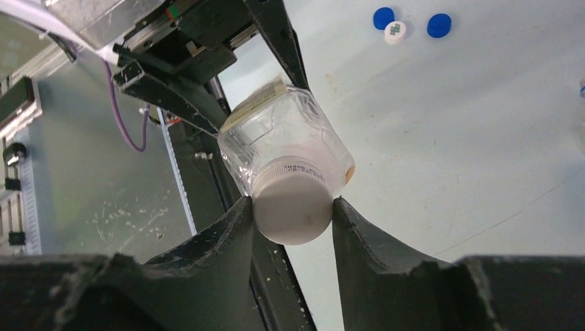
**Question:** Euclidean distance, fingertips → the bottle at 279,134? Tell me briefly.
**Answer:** My estimate: 5 centimetres.

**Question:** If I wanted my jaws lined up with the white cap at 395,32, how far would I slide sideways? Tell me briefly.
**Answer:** Roughly 14 centimetres right.

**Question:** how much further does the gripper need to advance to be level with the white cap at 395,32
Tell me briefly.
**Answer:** 33 centimetres in the pointing direction.

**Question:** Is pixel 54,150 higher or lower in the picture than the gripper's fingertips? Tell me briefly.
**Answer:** Pixel 54,150 is higher in the picture.

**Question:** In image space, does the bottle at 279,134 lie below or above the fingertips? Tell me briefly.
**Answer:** In the frame, the bottle at 279,134 is above the fingertips.

